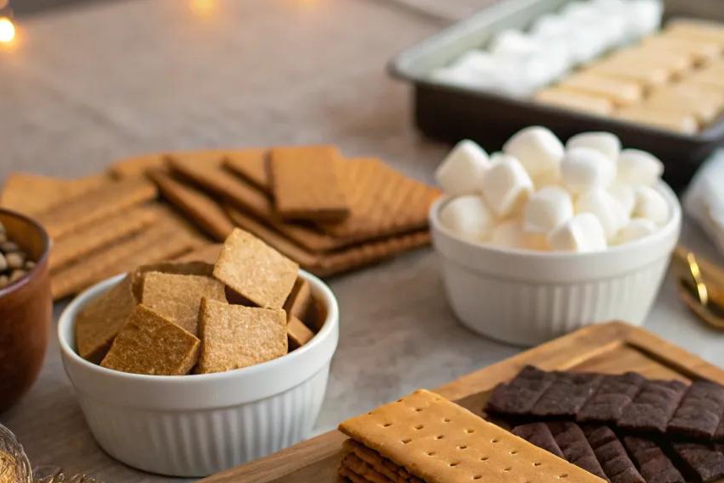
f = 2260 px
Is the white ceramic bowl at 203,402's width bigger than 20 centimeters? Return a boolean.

false

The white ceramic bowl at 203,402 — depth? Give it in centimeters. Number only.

98.0

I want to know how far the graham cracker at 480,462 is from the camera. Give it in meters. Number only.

0.926

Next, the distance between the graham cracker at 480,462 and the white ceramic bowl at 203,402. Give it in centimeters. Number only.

13.2

